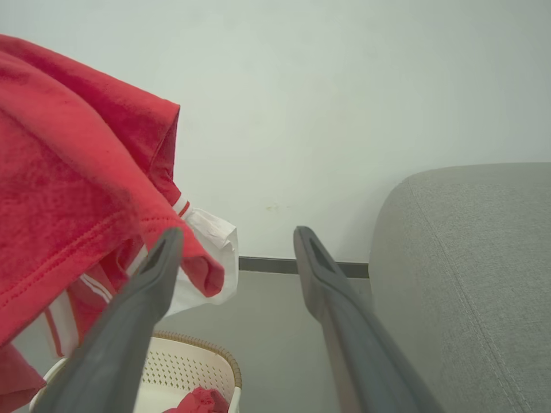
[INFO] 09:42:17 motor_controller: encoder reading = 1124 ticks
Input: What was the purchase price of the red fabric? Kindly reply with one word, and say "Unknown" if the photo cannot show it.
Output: Unknown
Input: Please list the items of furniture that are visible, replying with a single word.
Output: Sofa
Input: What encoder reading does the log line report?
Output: The log line reports an encoder reading of 1124 ticks.
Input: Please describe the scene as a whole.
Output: Two dark gripper fingers extend into an indoor scene with a plain pale wall and a grey floor. Red fabric with some white parts hangs on the left, above a light-coloured basket that has something red inside. A grey upholstered piece of furniture occupies the right side.
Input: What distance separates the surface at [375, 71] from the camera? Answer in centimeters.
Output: 53.3 cm
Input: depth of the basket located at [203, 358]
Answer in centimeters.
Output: 45.3 cm
